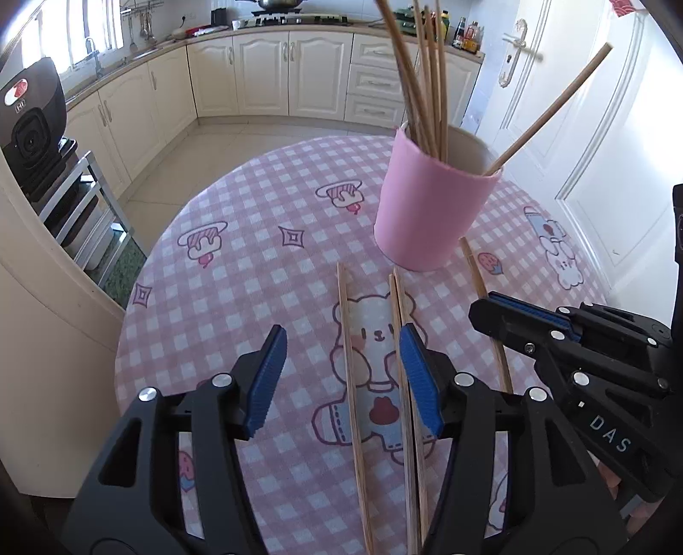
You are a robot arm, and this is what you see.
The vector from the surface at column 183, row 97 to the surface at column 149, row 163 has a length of 0.58 m.
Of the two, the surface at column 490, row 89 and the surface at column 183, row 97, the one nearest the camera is the surface at column 490, row 89.
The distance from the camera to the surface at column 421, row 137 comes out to 0.18 m.
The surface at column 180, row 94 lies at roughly 1.35 m from the camera.
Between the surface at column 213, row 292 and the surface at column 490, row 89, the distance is 1.65 m.
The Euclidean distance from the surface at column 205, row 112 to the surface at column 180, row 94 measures 0.31 m.
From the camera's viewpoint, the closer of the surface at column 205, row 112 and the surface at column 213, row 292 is the surface at column 213, row 292.
